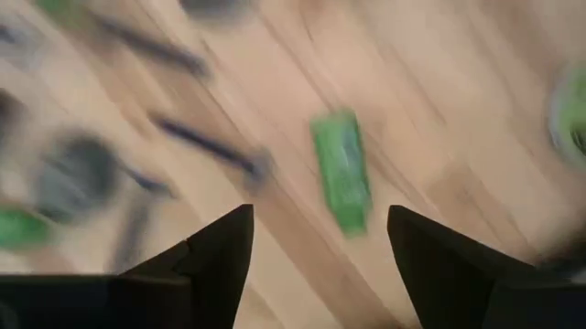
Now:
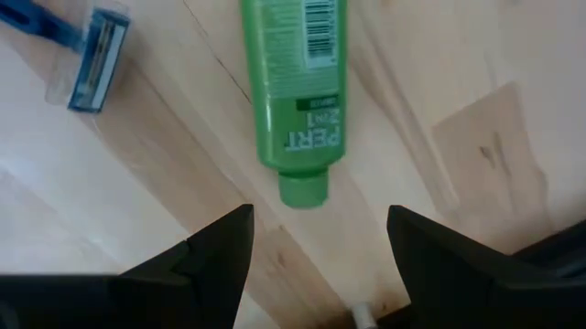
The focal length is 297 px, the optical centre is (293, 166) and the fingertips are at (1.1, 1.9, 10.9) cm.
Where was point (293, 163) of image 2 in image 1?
[344, 208]
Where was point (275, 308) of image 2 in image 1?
[344, 317]
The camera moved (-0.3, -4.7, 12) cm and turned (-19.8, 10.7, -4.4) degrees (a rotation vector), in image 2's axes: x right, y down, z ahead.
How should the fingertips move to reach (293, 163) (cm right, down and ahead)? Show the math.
Match in image 1: (344, 208)
Lens distortion: small
Corrected for the turn = (344, 208) rotated by (19.8, -10.7, 4.4) degrees = (288, 106)
Parallax in y = 106 − 163 = -57 px
Pixels from centre = 106 − 166 = -60 px
Depth = (focal length × move down − pixels from centre × move ahead) ÷ parallax = (297 × (-4.7) − (-60) × 12) ÷ (-57) = (-1395.9 − (-720)) ÷ (-57) = -675.9 ÷ (-57) = 11.9 cm
Right of the camera = (x − centre x) × depth ÷ focal length = (293 − 293) × 11.9 ÷ 297 = 0.0 cm
Down from the camera = (y − centre y) × depth ÷ focal length = (163 − 166) × 11.9 ÷ 297 = -0.1 cm
Offset = (right, down, depth) − fingertips = (0.0, -0.1, 11.9) − (1.1, 1.9, 10.9) = (-1.1, -2.0, 1.0) cm
Between the fingers? no
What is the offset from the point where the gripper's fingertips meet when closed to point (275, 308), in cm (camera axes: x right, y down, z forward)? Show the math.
Match in image 1: (344, 317)
Lens distortion: small
Corrected for the turn = (344, 317) rotated by (19.8, -10.7, 4.4) degrees = (279, 203)
Parallax in y = 203 − 308 = -105 px
Pixels from centre = 203 − 166 = 37 px
Depth = (focal length × move down − pixels from centre × move ahead) ÷ parallax = (297 × (-4.7) − 37 × 12) ÷ (-105) = (-1395.9 − 444) ÷ (-105) = -1839.9 ÷ (-105) = 17.5 cm
Right of the camera = (x − centre x) × depth ÷ focal length = (275 − 293) × 17.5 ÷ 297 = -1.1 cm
Down from the camera = (y − centre y) × depth ÷ focal length = (308 − 166) × 17.5 ÷ 297 = 8.4 cm
Offset = (right, down, depth) − fingertips = (-1.1, 8.4, 17.5) − (1.1, 1.9, 10.9) = (-2.2, 6.5, 6.6) cm
Between the fingers? no
